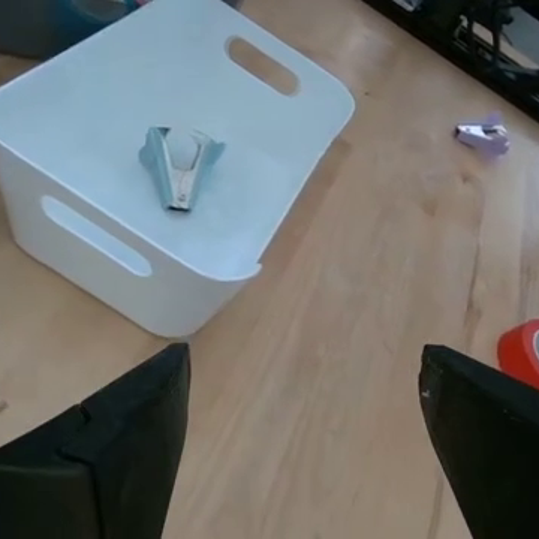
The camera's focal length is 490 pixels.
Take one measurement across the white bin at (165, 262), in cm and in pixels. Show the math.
Physical span ≈ 17.7 cm
Edges: (33, 69), (278, 226)
Apparent span = sqrt((278 - 33)^2 + (226 - 69)^2) = 291 px
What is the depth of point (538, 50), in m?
0.723
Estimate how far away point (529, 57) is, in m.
0.689
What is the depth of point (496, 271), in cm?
41.8
